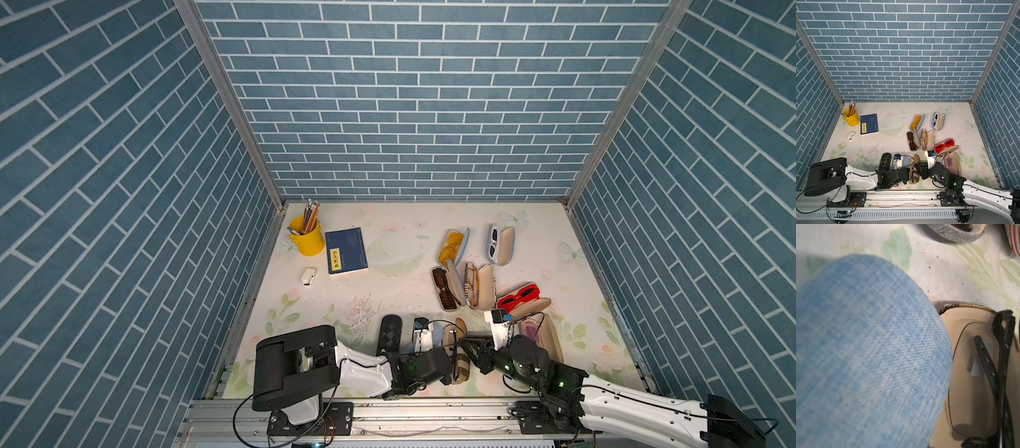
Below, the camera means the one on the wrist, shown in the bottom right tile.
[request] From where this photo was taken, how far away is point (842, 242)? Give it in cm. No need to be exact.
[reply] I'd estimate 11 cm.
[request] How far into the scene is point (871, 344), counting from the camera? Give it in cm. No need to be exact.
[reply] The depth is 6 cm.
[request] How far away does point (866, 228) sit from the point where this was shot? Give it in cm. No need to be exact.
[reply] 11 cm, roughly.
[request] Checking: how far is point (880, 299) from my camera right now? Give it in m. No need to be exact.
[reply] Around 0.07 m.
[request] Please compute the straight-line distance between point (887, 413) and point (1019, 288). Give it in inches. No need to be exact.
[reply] Roughly 6 in.
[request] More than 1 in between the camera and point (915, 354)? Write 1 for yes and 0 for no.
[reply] 1
